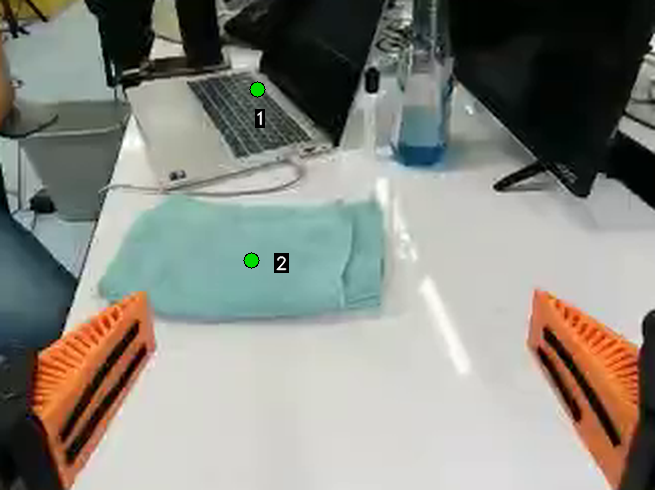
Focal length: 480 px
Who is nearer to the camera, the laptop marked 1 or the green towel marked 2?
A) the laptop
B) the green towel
B
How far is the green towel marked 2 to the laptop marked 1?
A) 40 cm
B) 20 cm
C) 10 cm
A
